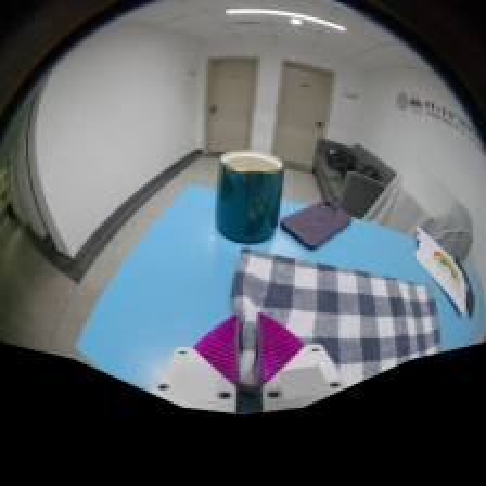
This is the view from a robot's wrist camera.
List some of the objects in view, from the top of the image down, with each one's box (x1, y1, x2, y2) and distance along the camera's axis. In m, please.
beige door: [206, 59, 256, 152]; 2.630 m
beige door: [273, 63, 332, 167]; 2.507 m
gray sofa: [312, 139, 397, 217]; 1.458 m
black bag: [328, 148, 356, 178]; 2.182 m
teal ceramic mug: [217, 152, 284, 243]; 0.231 m
purple smartphone: [280, 202, 351, 250]; 0.332 m
checkered cloth: [232, 250, 440, 388]; 0.181 m

